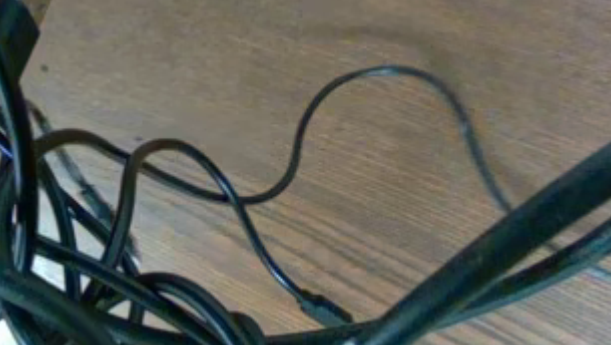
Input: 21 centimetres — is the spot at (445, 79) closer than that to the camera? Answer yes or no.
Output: No
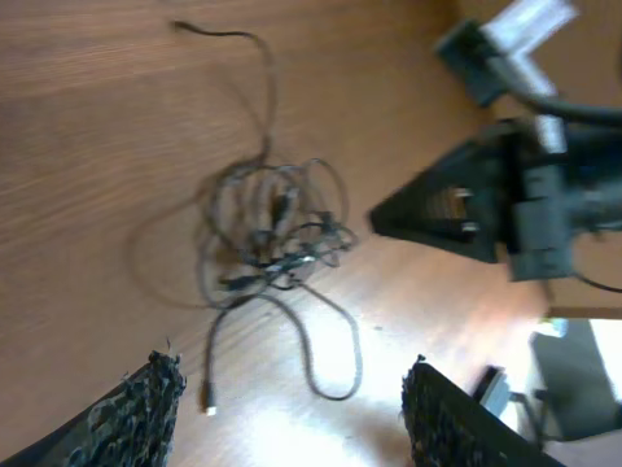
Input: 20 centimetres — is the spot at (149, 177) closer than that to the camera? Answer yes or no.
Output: No
